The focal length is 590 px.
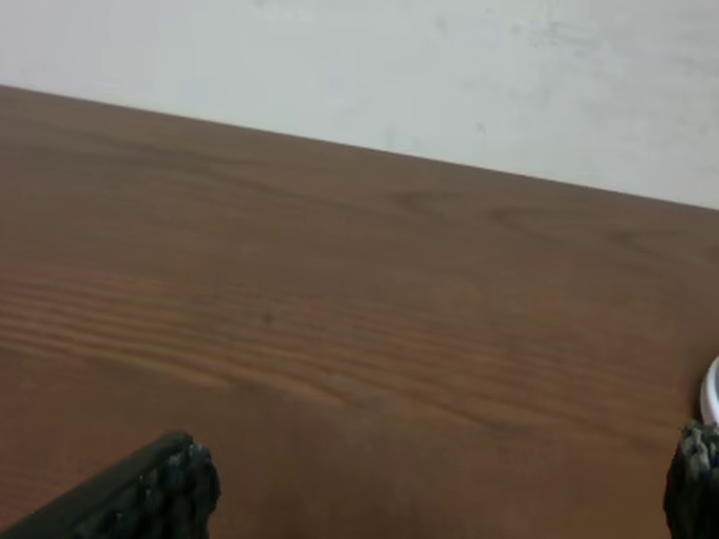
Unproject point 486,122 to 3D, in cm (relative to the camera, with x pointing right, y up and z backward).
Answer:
(12.8, 14.6, -57.7)

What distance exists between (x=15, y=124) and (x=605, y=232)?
537 mm

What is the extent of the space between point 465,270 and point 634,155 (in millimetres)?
266

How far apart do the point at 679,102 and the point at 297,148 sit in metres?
0.38

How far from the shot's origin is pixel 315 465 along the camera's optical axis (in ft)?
0.95

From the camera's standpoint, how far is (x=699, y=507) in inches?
3.29

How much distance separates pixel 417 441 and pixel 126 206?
295 millimetres

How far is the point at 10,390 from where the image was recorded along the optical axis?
1.036ft

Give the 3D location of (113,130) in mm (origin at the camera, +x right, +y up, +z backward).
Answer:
(-223, 129, -580)

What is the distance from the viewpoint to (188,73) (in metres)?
0.60

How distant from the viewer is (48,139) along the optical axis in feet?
1.81

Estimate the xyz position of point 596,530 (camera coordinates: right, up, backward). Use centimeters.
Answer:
(11.1, -12.3, -26.6)

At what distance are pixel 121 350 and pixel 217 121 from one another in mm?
342

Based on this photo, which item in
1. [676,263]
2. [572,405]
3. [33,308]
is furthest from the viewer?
[676,263]

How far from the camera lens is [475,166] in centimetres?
60.1

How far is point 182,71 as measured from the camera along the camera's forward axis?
0.60m

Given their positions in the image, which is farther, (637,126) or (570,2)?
(637,126)

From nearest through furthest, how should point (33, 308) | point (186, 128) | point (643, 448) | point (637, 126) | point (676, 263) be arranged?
point (643, 448) → point (33, 308) → point (676, 263) → point (637, 126) → point (186, 128)

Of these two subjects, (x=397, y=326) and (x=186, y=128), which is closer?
(x=397, y=326)

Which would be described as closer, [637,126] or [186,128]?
[637,126]

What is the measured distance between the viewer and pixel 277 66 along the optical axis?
0.58 m

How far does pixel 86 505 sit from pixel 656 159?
0.61 meters

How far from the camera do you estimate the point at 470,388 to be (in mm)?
337
